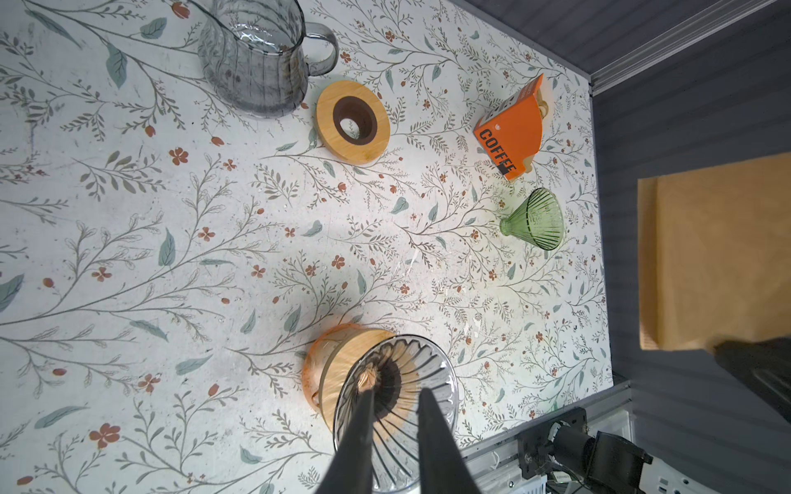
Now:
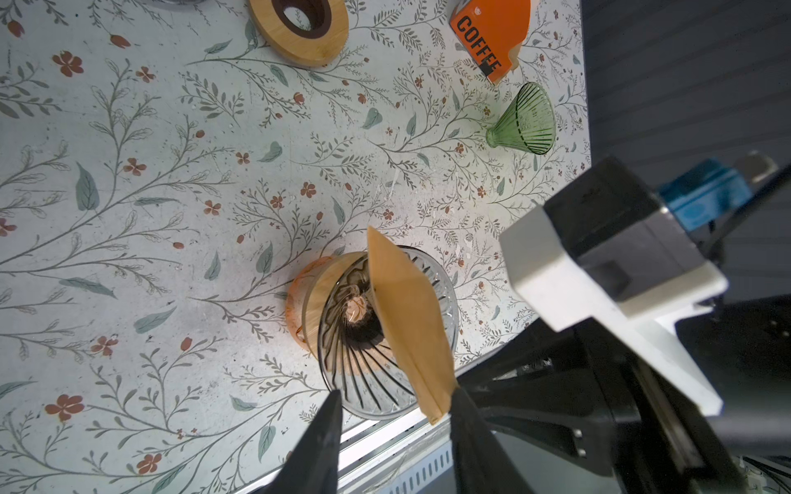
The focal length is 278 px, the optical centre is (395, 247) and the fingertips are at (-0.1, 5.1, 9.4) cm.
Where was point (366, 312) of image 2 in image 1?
[375, 383]
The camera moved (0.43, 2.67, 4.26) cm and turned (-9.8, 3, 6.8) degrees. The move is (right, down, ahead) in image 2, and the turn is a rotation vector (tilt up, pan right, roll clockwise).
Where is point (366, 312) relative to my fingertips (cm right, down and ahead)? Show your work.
In image 1: (375, 383)
Lens distortion: small, but non-square pixels can throw off triangulation
Estimated depth ≈ 26.1 cm
Right of the camera ≈ -2.8 cm
Down from the camera ≈ 5.7 cm
From the fingertips = (right, down, depth) - fingertips = (-2.8, 5.7, 26.1) - (-0.1, 5.1, 9.4) = (-2.7, 0.6, 16.7) cm
Between the fingers? no
